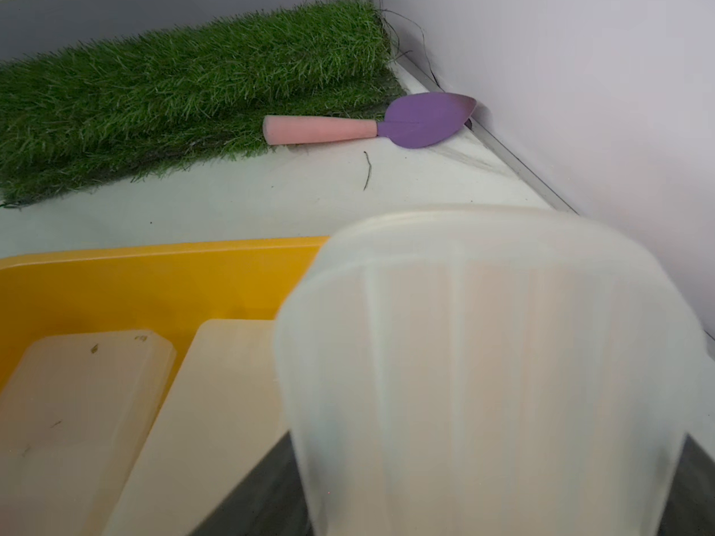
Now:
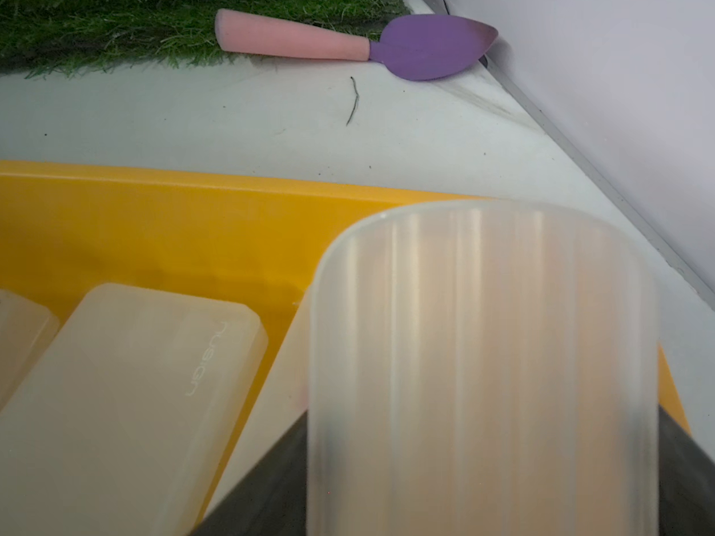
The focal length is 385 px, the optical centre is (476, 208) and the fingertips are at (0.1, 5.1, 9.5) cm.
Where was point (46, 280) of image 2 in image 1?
[170, 322]
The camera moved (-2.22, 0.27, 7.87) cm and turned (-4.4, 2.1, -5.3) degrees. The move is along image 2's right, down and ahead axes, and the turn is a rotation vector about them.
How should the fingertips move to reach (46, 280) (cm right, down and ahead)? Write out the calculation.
Match in image 1: (170, 322)
Lens distortion: small
Corrected for the turn = (170, 322) rotated by (4.4, -2.1, 5.3) degrees = (144, 264)
Disparity in x = 144 - 46 = 98 px
Pixels from centre = 144 - 476 = -332 px
Depth = (focal length * move right - pixels from centre * move ahead) / disparity = (385 * (-2.22) - (-332) * 7.87) / 98 = (-854.7 - (-2612.84)) / 98 = 1758.14 / 98 = 17.9 cm
Right of the camera ~ -20.1 cm
Down from the camera ~ 3.2 cm
Offset = (right, down, depth) - fingertips = (-20.1, 3.2, 17.9) - (0.1, 5.1, 9.5) = (-20.2, -1.9, 8.4) cm
Between the fingers? no
